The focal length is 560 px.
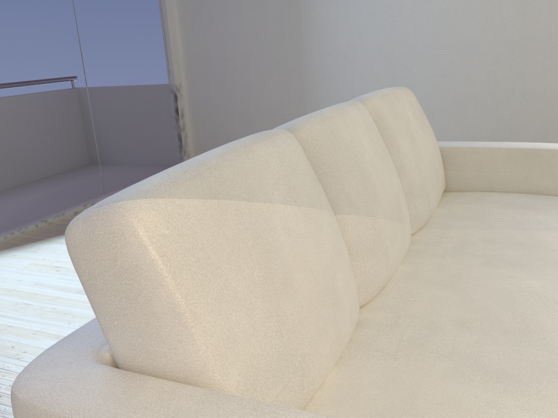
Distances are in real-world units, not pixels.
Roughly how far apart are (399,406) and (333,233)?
0.42 m

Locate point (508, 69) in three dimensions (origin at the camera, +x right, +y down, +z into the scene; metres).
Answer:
(1.60, -0.98, 3.89)

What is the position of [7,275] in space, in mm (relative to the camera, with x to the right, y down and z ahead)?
(-1387, 339, 2940)

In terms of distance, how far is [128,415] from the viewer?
30.5 inches

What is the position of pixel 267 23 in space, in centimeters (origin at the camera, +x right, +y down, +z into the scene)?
(-9, -150, 456)

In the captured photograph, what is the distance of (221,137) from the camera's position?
16.5ft

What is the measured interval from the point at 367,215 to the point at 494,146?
3.77 feet

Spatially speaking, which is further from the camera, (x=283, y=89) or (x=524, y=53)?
(x=283, y=89)

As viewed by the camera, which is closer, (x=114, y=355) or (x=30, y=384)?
(x=30, y=384)

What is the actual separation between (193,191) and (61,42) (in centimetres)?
336

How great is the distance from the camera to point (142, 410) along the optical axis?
78cm

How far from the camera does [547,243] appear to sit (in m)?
1.79

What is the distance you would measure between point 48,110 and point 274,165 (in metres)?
3.06

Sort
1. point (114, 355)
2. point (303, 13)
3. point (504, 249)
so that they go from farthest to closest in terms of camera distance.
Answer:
point (303, 13)
point (504, 249)
point (114, 355)

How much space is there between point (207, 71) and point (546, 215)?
3516mm

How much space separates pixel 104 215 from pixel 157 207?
0.08 metres

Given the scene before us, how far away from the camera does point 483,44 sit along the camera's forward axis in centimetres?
392

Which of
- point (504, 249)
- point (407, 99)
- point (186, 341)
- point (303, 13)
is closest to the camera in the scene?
point (186, 341)

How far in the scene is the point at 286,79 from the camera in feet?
15.2

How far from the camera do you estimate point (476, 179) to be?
2429 millimetres

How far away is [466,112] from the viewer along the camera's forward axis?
4.09 meters

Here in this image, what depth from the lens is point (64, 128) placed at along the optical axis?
3902 millimetres

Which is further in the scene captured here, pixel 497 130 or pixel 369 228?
pixel 497 130
